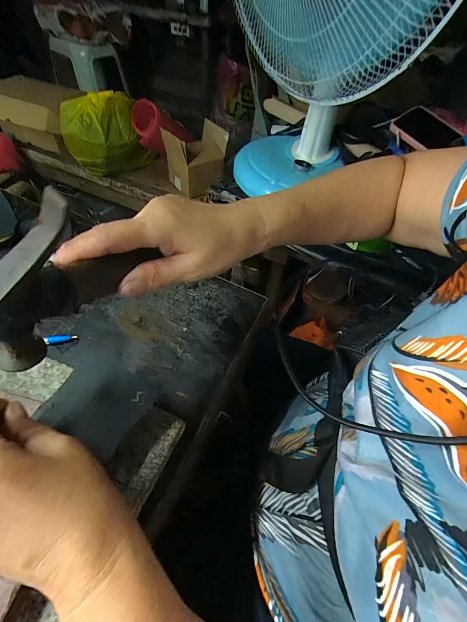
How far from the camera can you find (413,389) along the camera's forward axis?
0.717ft

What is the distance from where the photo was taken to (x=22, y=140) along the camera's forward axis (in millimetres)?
1113

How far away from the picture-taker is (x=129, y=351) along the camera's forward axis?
328mm

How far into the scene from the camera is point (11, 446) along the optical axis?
0.168 meters

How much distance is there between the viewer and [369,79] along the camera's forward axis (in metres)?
0.433

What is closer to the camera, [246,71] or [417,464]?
[417,464]

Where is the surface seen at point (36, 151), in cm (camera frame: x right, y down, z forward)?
(-72.5, -58.8, 111.1)

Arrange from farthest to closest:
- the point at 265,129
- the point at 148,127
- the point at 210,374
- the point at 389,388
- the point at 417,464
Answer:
the point at 265,129, the point at 148,127, the point at 210,374, the point at 389,388, the point at 417,464

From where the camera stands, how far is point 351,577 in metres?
0.196

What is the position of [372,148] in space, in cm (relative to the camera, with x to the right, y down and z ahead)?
(32.5, -38.1, 70.5)

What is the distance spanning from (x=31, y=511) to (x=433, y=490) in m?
0.231

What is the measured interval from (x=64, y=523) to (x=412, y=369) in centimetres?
23.7

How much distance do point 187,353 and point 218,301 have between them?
3.09 inches

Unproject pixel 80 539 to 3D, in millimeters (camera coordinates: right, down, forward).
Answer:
(-79, 118, 156)

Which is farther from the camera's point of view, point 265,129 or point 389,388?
point 265,129

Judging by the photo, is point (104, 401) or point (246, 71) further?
point (246, 71)

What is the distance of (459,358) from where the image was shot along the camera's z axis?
19.8cm

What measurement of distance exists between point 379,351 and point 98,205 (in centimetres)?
122.2

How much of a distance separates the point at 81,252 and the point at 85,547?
0.542ft

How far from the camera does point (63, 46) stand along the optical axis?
166.6 cm

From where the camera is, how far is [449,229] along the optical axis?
0.245 metres

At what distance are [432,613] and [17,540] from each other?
204 millimetres

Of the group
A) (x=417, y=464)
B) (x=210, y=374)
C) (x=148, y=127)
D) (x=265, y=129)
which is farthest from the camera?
(x=265, y=129)
